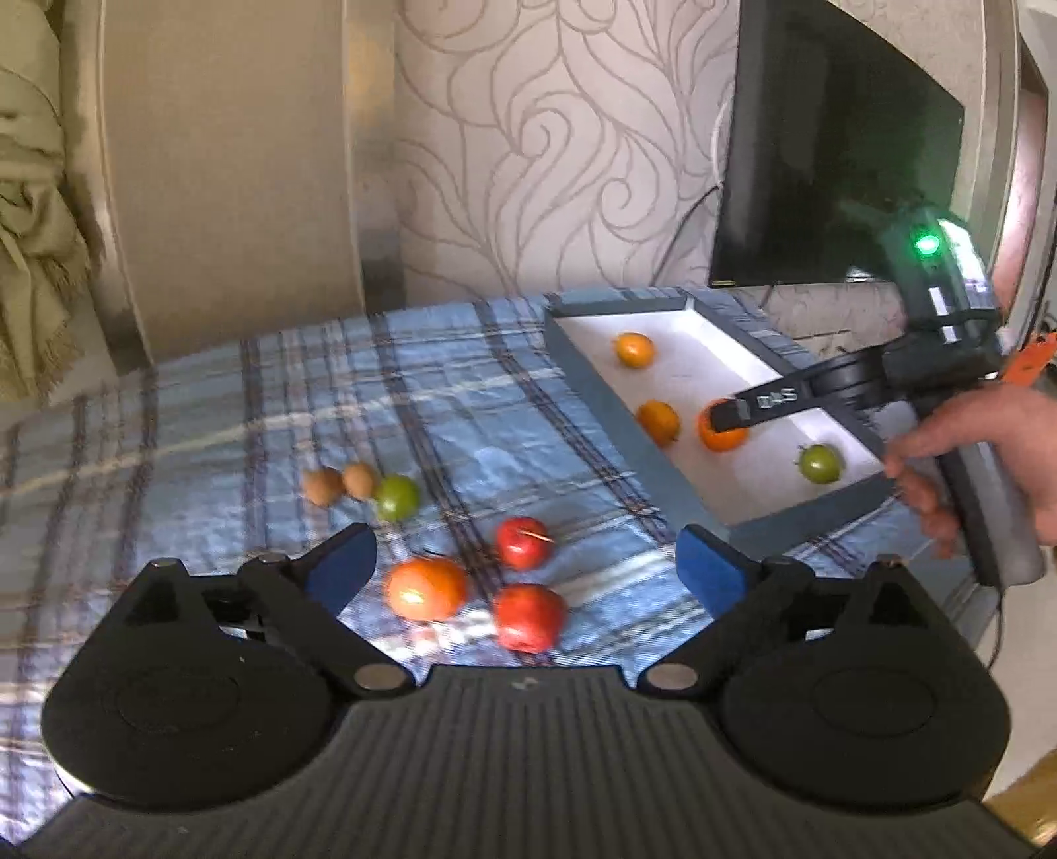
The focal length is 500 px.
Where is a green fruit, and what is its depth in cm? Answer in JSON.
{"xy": [398, 493], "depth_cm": 28.3}
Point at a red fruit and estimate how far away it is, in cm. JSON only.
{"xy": [530, 612], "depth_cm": 21.2}
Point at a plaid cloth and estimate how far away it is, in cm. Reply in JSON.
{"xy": [185, 460], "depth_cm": 31.7}
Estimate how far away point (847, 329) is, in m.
1.065
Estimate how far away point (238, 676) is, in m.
0.054
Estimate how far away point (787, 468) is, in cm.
33.1
